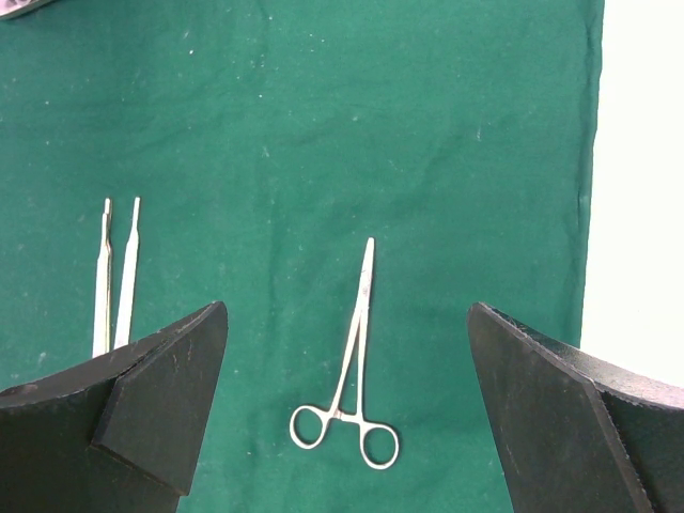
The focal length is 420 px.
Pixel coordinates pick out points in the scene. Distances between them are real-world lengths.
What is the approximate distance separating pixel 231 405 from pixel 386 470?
11.0 cm

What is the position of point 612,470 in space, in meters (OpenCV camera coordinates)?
(0.043, 0.034, 0.068)

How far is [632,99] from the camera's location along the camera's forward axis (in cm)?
21.2

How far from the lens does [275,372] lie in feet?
0.90

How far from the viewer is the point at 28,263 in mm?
323

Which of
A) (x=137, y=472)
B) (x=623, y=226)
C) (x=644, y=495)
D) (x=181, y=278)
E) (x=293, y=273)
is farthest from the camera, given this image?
(x=181, y=278)

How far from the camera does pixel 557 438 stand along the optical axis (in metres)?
0.09

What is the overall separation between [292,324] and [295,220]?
6.6 cm

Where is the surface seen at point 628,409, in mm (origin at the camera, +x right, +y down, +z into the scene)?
(43, 23, 64)

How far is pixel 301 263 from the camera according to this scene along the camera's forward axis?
0.26 m

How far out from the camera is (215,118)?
0.893ft

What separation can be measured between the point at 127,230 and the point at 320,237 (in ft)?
0.47

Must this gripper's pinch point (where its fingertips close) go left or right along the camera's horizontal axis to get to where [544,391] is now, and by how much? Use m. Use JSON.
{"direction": "right", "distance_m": 0.044}

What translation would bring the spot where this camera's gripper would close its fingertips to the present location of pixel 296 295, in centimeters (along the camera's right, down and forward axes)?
(-3.3, 0.3, 11.7)

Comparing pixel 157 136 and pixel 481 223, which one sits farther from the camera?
pixel 157 136

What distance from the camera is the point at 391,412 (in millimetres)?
257

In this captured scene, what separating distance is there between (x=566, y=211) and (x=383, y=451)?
0.18m

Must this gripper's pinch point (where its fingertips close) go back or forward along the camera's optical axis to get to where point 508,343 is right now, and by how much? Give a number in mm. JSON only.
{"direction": "back", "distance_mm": 37}

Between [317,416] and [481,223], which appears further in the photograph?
[317,416]

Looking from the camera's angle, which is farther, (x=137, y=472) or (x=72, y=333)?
(x=72, y=333)

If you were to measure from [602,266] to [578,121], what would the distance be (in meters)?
0.08

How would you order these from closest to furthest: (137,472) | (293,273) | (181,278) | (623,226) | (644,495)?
1. (644,495)
2. (137,472)
3. (623,226)
4. (293,273)
5. (181,278)

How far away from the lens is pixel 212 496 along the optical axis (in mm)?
290

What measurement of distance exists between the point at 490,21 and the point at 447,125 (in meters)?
0.06

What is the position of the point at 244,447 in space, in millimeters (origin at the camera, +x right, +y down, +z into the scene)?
(-72, 125, 283)

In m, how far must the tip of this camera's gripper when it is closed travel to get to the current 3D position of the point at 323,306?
0.11

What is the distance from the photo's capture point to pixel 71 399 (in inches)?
2.65
